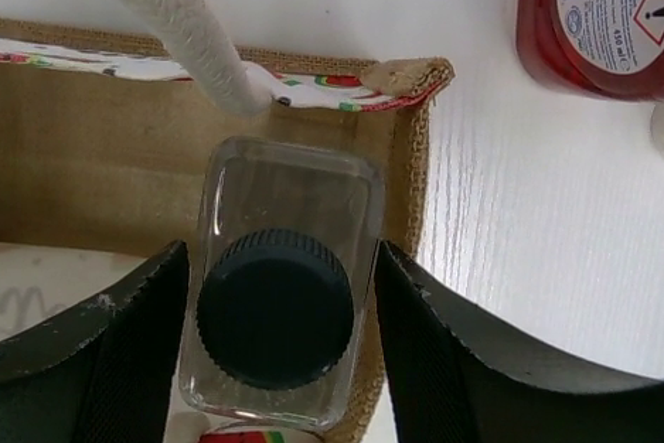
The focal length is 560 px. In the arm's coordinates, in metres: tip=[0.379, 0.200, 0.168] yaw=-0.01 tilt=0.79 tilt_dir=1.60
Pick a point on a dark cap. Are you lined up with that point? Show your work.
Dark cap: pixel (275, 299)
Spot straight below the gripper: (279, 248)
Error right in the image ≈ 0.001 m
Error up in the image ≈ -0.004 m
Image right, in the arm's axes = (cos(yaw), sin(yaw)) = (cos(-0.01), sin(-0.01)) = (1.000, -0.010)
Image up, in the arm's axes = (-sin(yaw), cos(yaw)) = (0.010, 1.000)
Move = error right * image right + error up * image up = 0.001 * (1.000, -0.010) + (-0.004) * (0.010, 1.000) = (0.001, -0.004) m
New position = tip + move = (0.379, 0.200) + (0.001, -0.004) = (0.380, 0.196) m
Distance to move = sqrt(0.001^2 + (-0.004)^2) = 0.004 m
Lined up (within 0.02 m)? 0.004 < 0.02, so yes
